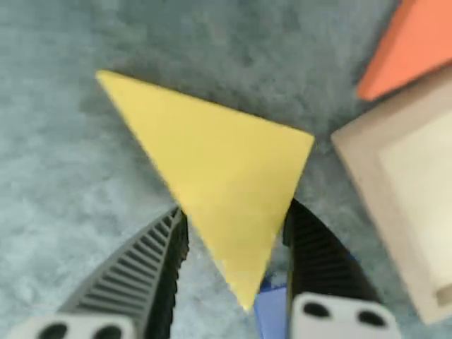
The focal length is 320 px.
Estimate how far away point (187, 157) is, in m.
0.111
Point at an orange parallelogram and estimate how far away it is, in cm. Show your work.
Location: (417, 42)
Edges: (382, 37), (441, 66)
Size in pixels = sqrt((441 - 382)**2 + (66 - 37)**2) = 66 px
Real size ~ 2.2 cm
Depth = focal length * real size / size in pixels = 320 * 2.2 / 66 = 10.7 cm
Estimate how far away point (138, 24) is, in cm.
10.3
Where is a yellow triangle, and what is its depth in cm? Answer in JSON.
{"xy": [212, 166], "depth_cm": 11.3}
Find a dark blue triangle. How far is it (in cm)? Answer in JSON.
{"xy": [272, 311], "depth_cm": 15.7}
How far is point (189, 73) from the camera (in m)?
0.111
